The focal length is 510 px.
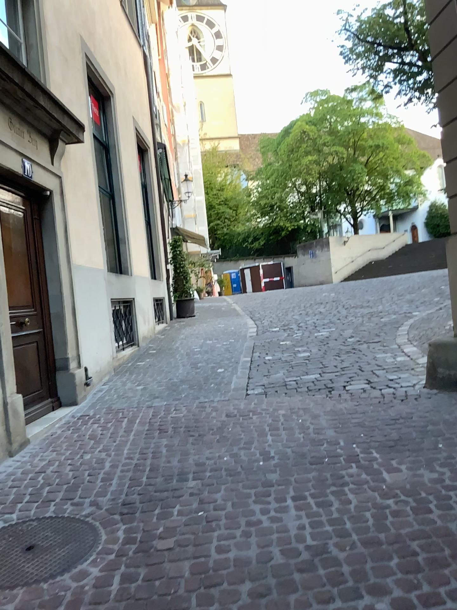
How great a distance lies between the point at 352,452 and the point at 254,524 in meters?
1.04

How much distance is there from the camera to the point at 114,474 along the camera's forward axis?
348cm

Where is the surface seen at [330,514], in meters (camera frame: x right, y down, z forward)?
(0.53, 1.11, 2.61)

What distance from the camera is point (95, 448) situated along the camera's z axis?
158 inches

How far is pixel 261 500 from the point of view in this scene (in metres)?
2.88

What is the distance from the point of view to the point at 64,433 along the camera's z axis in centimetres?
441

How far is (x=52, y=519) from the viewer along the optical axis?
291cm

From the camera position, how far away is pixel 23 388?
472cm

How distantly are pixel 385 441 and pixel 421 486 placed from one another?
75cm

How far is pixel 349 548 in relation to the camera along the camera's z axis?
2.31m

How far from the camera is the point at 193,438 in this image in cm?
402

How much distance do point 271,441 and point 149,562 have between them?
1553mm

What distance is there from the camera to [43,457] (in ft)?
12.7

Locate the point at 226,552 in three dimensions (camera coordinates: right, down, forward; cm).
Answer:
(-1, 120, 240)

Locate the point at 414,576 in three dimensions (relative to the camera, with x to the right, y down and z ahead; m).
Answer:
(0.76, 1.13, 2.07)
